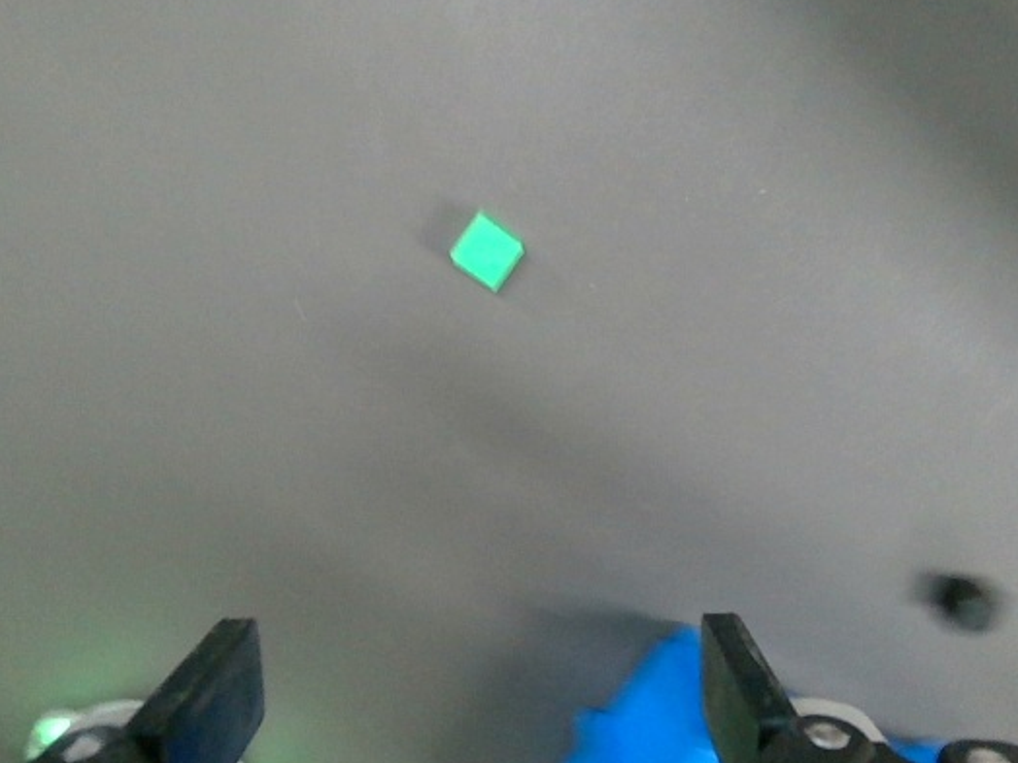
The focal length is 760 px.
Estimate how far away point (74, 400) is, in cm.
56.1
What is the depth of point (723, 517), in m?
0.612
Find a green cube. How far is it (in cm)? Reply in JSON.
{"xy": [488, 255], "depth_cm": 50.6}
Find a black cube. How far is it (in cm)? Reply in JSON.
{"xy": [962, 598], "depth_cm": 63.1}
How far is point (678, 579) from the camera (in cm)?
63.1
